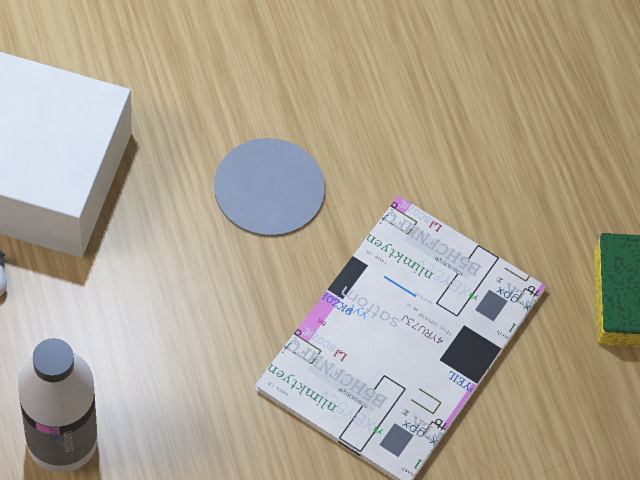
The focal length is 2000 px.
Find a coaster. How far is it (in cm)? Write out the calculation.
Position in the image: (269, 187)
Edge pixels: (214, 187), (324, 187)
Apparent span = 324 - 214 = 110 px
True span ~ 9.5 cm
Distance = focal length * true span / apparent span = 2000 * 9.5 / 110 = 172.7 cm
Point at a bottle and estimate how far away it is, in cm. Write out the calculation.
Position in the image: (58, 407)
Edge pixels: (21, 408), (94, 402)
Apparent span = sqrt((94 - 21)**2 + (408 - 402)**2) = 73 px
True span ~ 5.5 cm
Distance = focal length * true span / apparent span = 2000 * 5.5 / 73 = 150.7 cm
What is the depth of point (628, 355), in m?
1.684
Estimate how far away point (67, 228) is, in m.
1.648
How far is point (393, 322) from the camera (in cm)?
167.2
